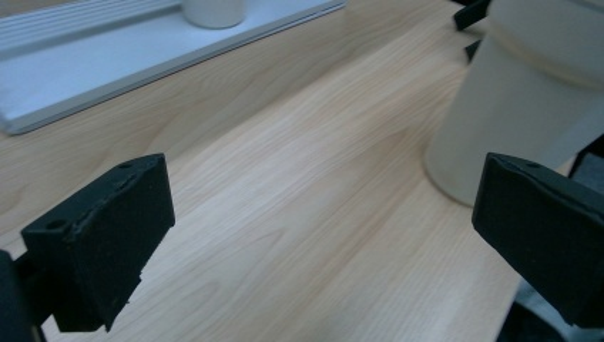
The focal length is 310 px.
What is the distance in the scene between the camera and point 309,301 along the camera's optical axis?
168mm

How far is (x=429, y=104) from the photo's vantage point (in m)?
0.301

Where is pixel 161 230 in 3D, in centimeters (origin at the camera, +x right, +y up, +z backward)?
(-3.6, -1.5, -7.9)

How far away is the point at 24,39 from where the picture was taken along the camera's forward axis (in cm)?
26.7

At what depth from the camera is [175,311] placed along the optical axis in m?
0.158

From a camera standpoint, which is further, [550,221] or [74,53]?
[74,53]

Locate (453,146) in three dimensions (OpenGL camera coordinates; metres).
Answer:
(0.101, 0.017, -0.205)

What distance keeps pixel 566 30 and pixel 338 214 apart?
147 mm

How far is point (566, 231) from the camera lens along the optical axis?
60 mm

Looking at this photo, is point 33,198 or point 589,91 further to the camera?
point 33,198

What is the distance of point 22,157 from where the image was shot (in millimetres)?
206

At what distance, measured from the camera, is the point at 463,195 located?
0.703 ft

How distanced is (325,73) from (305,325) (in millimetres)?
238

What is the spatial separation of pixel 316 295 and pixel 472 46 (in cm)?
32.7

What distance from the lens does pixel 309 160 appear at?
235 mm

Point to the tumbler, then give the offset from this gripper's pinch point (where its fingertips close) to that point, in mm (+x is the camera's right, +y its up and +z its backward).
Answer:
(519, 91), offset (103, 43, -47)

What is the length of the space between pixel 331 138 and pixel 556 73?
14.6cm

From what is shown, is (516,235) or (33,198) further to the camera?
(33,198)
